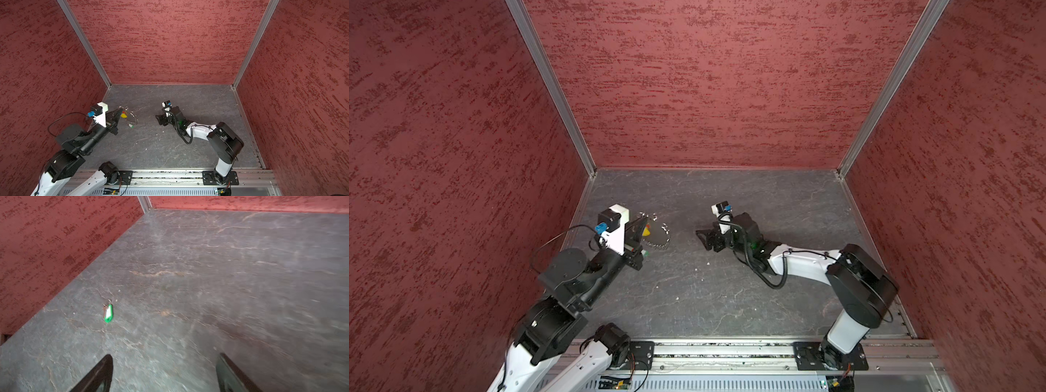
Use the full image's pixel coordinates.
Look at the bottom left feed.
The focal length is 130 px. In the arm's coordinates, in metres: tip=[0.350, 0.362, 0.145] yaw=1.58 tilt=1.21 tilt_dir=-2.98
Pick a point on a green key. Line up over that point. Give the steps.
Green key: pixel (108, 313)
Where the gripper would land: (194, 384)
Error right in the picture ≈ -0.182 m
Error up in the picture ≈ 0.141 m
Picture right, in the arm's axes = (cos(yaw), sin(yaw)) = (cos(1.58), sin(1.58)) = (-0.009, 1.000)
Picture up, in the arm's axes = (-sin(yaw), cos(yaw)) = (-1.000, -0.009)
Move = error right × picture right + error up × picture up = -0.182 × (-0.009, 1.000) + 0.141 × (-1.000, -0.009) = (-0.139, -0.183) m
New position = tip + move = (0.350, 0.362) + (-0.139, -0.183) = (0.211, 0.179) m
Length of the move = √((-0.139)² + (-0.183)²) = 0.230 m
Lined up already (within 0.02 m)? 0.230 ≥ 0.02, so no
